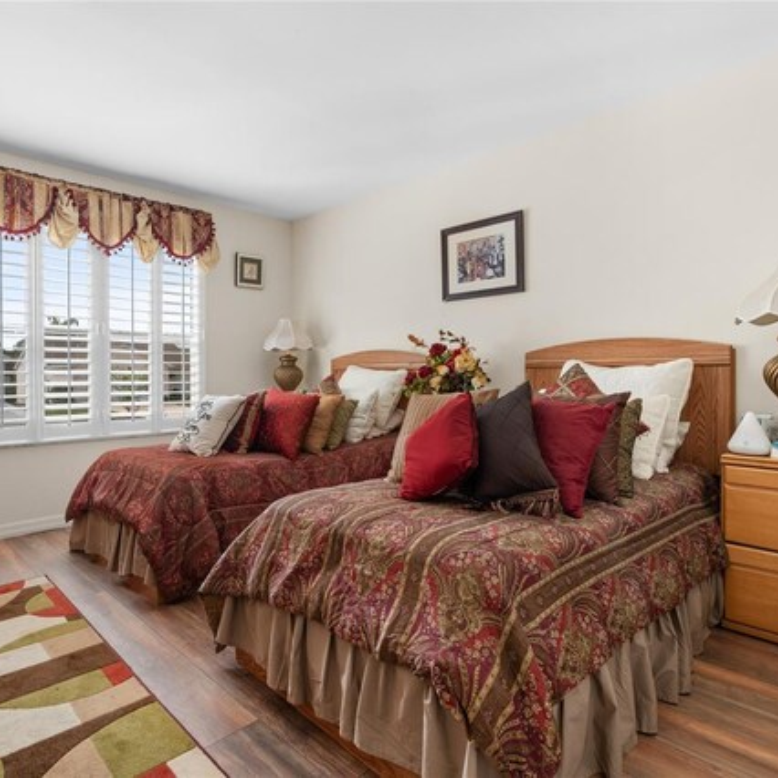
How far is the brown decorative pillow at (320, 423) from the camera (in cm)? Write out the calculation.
Edges: (332, 394), (312, 454)
Physical size ≈ 38.5 cm
Apparent size = sqrt((332 - 312)^2 + (454 - 394)^2) = 63 px
Focal length ≈ 550 px
Distance from the camera = focal length * physical size / apparent size = 550 * 38.5 / 63 = 336.1 cm
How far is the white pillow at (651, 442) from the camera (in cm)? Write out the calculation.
Edges: (657, 394), (643, 480)
Physical size ≈ 38.1 cm
Apparent size = sqrt((657 - 643)^2 + (480 - 394)^2) = 87 px
Distance from the camera = focal length * physical size / apparent size = 550 * 38.1 / 87 = 240.9 cm
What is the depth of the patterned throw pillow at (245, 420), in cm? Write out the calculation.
Edges: (264, 391), (233, 453)
Physical size ≈ 41.2 cm
Apparent size = sqrt((264 - 233)^2 + (453 - 391)^2) = 69 px
Distance from the camera = focal length * physical size / apparent size = 550 * 41.2 / 69 = 328.4 cm
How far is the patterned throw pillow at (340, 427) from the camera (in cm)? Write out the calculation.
Edges: (348, 398), (329, 451)
Physical size ≈ 35.2 cm
Apparent size = sqrt((348 - 329)^2 + (451 - 398)^2) = 56 px
Distance from the camera = focal length * physical size / apparent size = 550 * 35.2 / 56 = 345.7 cm
